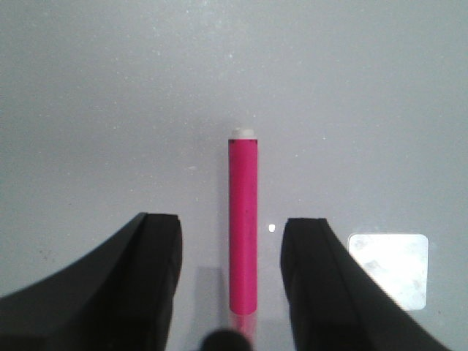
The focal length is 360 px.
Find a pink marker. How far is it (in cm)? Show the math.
Position in the image: (243, 142)
Endpoints: (229, 234), (256, 234)
Size in pixels = 256 − 229 = 27 px
Physical size ≈ 1.4 cm
Depth = focal length × physical size / size in pixels = 360 × 1.4 / 27 = 18.7 cm
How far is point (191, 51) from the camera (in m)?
0.197
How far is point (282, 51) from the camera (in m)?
0.197
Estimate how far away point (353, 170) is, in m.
0.199
